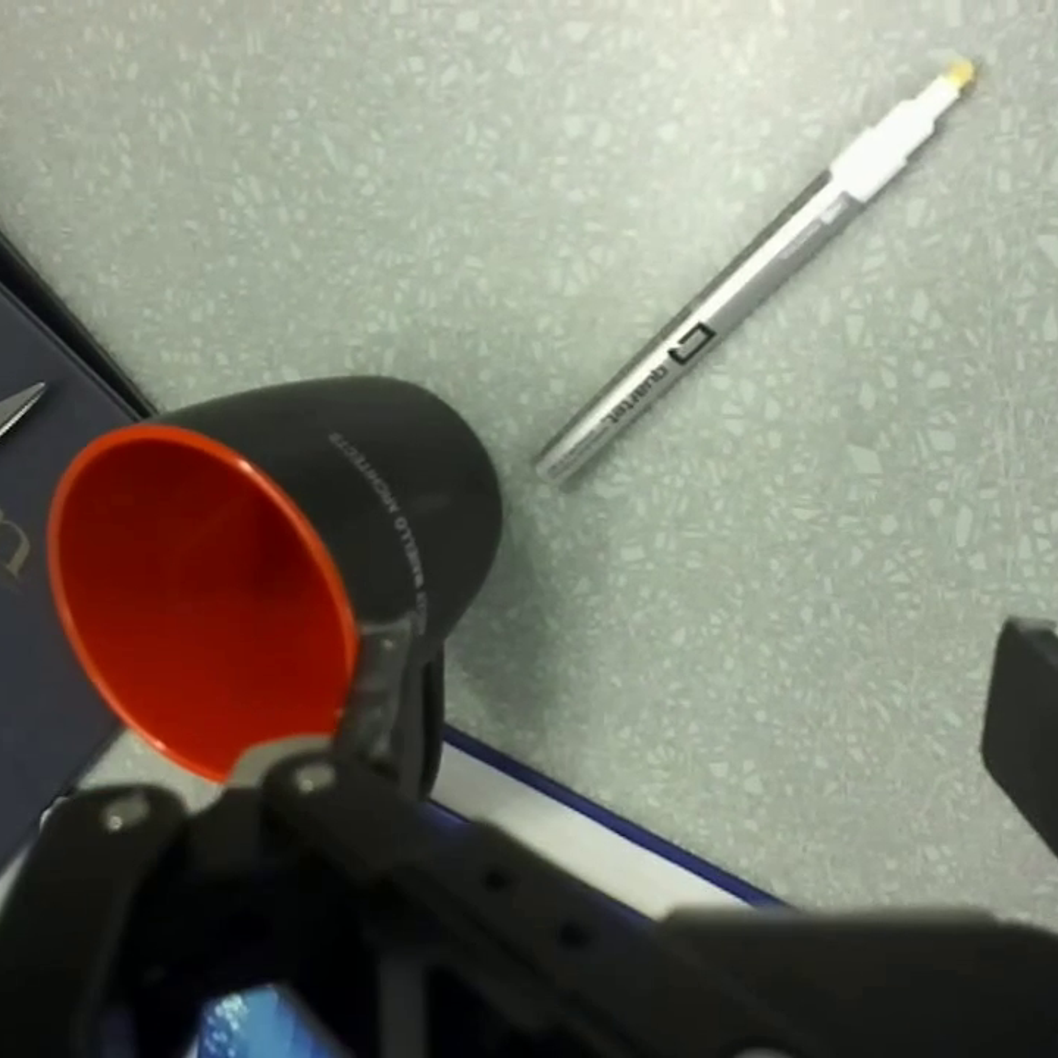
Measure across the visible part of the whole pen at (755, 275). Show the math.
True size ≈ 13.2 cm
Edges: (549, 480), (971, 62)
Size in pixels = √((971 - 549)² + (480 - 62)²) = 594 px
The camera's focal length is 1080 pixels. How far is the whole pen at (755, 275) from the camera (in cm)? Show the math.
Depth = focal length · true size / size in pixels = 1080 · 13.2 / 594 = 24.0 cm
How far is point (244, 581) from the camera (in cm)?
29.9
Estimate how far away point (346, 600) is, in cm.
21.5
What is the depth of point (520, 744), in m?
0.323
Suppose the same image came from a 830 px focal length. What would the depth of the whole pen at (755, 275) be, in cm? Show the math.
Depth = focal length · true size / size in pixels = 830 · 13.2 / 594 = 18.4 cm
